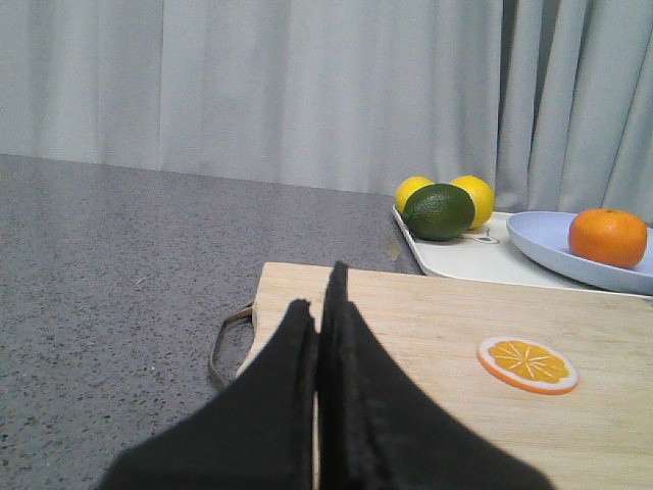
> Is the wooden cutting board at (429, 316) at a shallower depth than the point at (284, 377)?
no
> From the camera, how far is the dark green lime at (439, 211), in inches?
21.7 inches
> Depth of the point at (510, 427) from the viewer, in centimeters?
25.0 centimeters
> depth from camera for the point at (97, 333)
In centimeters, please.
31.7 centimeters
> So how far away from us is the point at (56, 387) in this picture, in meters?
0.263 meters
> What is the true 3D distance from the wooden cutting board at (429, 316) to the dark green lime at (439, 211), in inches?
8.5 inches
